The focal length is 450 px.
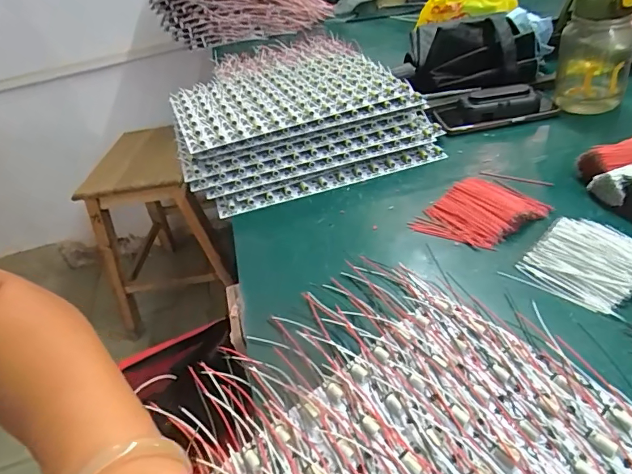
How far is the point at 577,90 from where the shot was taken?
0.599 meters

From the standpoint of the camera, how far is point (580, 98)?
1.925ft

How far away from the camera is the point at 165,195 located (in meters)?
1.130

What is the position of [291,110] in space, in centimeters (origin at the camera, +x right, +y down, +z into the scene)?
(-3.0, -16.2, 58.0)

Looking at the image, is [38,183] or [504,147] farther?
[38,183]

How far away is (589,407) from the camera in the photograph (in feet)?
0.901

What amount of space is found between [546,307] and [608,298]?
0.047 meters

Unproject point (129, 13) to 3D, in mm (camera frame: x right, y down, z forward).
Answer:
(-519, -624, 1300)

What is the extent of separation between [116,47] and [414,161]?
44.02 inches

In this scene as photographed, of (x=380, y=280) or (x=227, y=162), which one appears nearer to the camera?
(x=380, y=280)

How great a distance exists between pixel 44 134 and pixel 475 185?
1.480 metres

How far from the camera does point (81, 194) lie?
112.5 centimetres

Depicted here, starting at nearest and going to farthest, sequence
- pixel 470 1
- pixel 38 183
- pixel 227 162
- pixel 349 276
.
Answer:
pixel 349 276
pixel 227 162
pixel 470 1
pixel 38 183

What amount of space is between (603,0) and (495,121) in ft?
0.581

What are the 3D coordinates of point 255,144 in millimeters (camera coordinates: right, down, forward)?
(-72, -111, 544)

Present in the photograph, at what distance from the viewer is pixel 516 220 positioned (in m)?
0.419

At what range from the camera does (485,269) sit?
1.292 feet

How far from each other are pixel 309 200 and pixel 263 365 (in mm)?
243

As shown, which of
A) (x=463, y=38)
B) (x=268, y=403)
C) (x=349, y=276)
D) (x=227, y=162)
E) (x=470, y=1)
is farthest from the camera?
(x=470, y=1)

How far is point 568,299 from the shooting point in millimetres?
349

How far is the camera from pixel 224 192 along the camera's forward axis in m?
0.535

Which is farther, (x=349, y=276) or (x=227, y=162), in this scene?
(x=227, y=162)

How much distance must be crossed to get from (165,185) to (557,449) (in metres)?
1.021
